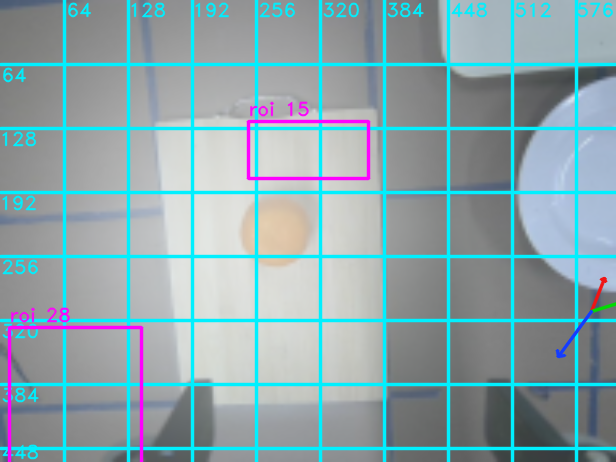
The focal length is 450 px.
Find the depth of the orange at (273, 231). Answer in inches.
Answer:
around 17.0 inches
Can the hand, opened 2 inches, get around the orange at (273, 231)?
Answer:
no
